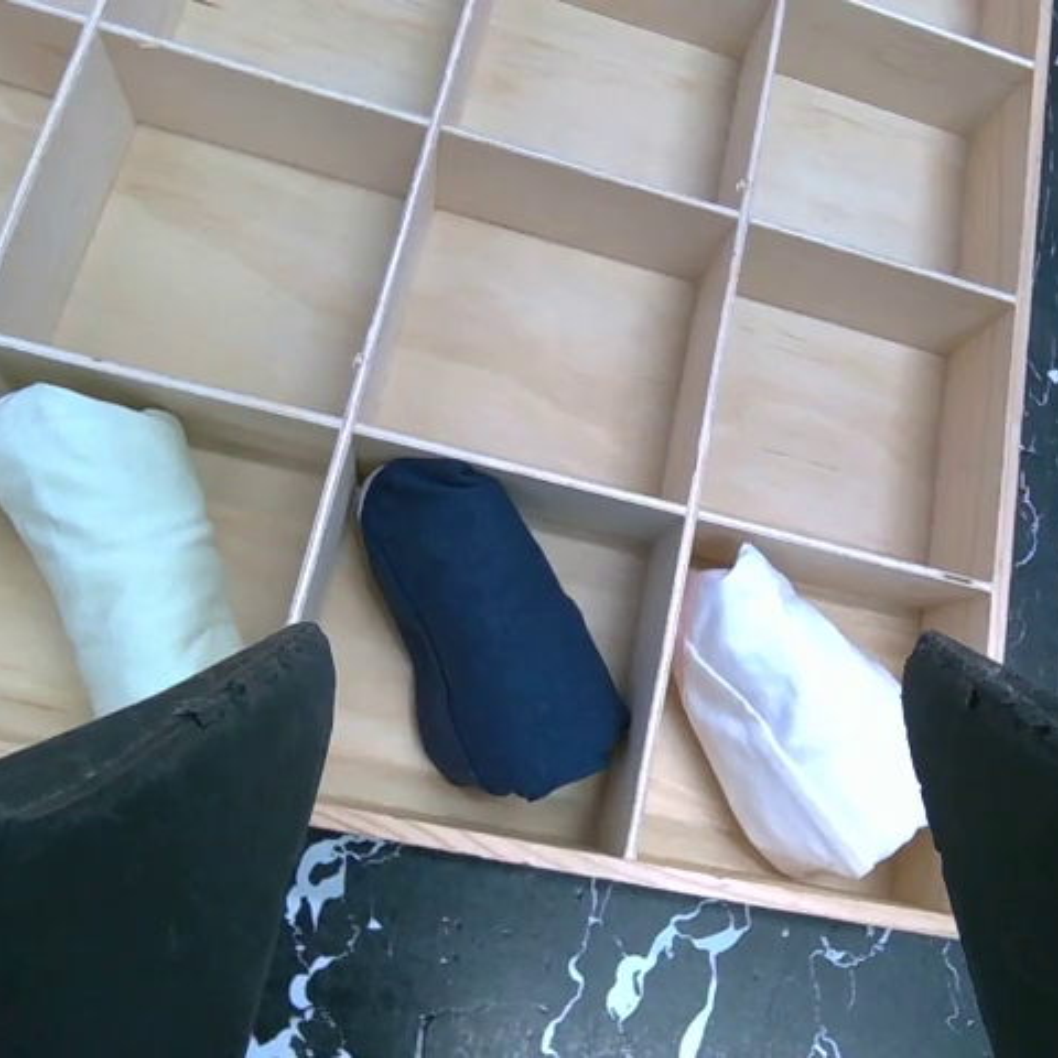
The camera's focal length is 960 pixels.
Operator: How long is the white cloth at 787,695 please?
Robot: About 10.7 cm.
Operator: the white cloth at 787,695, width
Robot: About 6.4 cm.
